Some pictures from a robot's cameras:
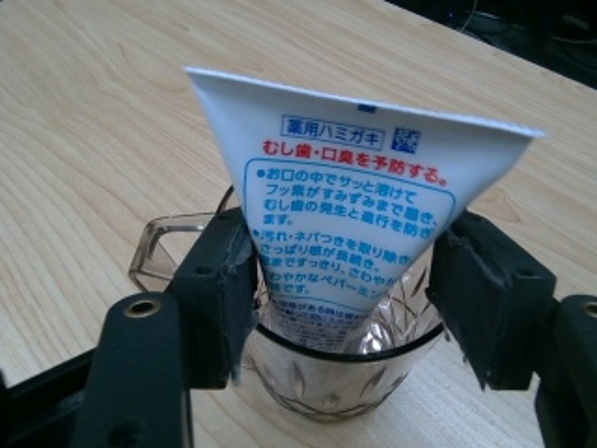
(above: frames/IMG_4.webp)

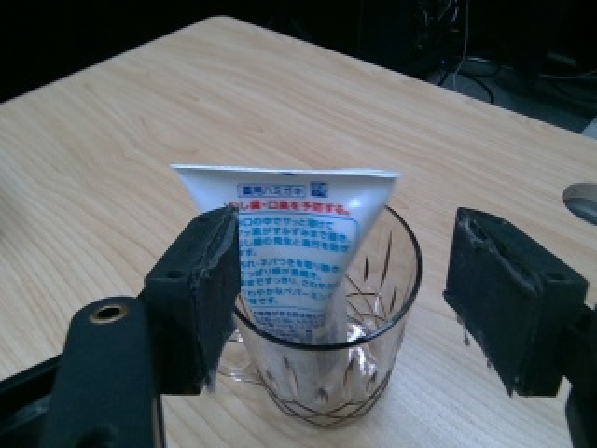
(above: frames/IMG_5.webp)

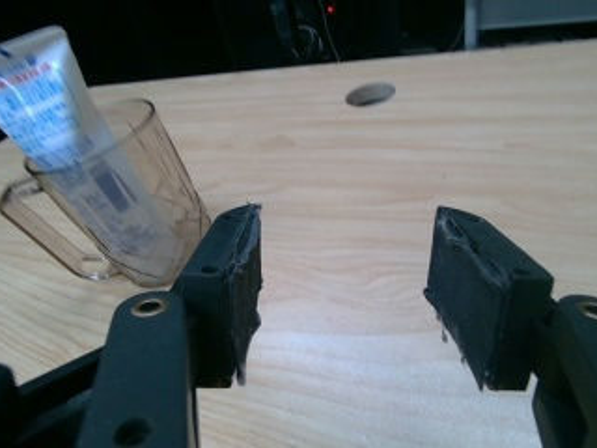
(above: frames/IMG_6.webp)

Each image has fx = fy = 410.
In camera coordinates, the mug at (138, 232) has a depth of 0.241 meters.
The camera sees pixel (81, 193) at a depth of 0.215 meters.
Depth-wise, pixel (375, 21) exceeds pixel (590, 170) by 1.317 meters.
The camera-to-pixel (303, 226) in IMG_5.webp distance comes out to 0.119 meters.
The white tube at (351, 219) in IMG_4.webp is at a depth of 0.074 meters.
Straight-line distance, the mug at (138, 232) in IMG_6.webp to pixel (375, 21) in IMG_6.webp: 1.587 meters.
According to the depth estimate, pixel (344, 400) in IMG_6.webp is 0.183 meters from the camera.
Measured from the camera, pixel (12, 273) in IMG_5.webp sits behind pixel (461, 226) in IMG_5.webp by 0.200 meters.
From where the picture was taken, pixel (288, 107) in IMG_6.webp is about 0.426 meters away.
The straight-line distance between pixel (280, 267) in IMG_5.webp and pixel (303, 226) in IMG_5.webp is 0.016 meters.
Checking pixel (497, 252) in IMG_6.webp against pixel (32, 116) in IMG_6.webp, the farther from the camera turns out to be pixel (32, 116) in IMG_6.webp.
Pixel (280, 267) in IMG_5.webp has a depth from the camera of 0.125 meters.
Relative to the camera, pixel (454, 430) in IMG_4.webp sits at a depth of 0.176 meters.
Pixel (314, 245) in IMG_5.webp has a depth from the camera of 0.120 meters.
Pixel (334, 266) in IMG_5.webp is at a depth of 0.121 meters.
